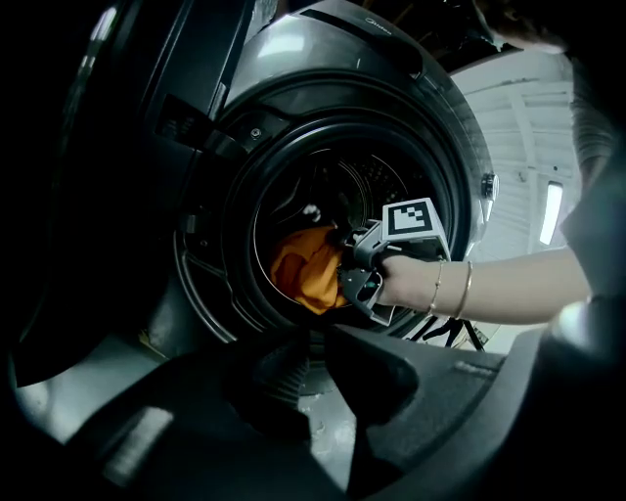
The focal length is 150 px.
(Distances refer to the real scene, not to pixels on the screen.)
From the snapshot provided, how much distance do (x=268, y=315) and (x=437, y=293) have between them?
0.237 m

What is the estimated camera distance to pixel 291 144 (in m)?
0.132

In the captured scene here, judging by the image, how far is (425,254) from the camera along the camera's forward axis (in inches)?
6.34

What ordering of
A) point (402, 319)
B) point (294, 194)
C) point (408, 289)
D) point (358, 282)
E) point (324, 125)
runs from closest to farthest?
point (324, 125), point (408, 289), point (358, 282), point (402, 319), point (294, 194)

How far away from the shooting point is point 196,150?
80mm

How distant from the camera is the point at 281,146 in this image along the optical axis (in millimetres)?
131

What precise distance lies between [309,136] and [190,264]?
211 millimetres

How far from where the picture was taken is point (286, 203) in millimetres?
554

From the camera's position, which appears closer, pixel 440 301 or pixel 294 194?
pixel 440 301

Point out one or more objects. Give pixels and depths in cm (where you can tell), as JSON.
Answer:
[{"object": "orange garment", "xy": [305, 269]}, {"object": "washing machine", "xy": [294, 128], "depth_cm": 12.6}]

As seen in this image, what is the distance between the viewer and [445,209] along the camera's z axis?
198 mm

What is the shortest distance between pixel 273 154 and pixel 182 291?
0.675 ft

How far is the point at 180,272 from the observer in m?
0.149

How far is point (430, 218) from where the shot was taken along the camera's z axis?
14.6 centimetres

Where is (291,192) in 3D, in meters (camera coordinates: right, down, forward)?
(-0.087, -0.232, 0.543)

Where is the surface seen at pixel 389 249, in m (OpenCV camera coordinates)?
(0.092, -0.004, 0.169)

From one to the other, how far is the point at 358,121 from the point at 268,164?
11.2cm

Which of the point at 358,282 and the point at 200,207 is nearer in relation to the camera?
the point at 200,207
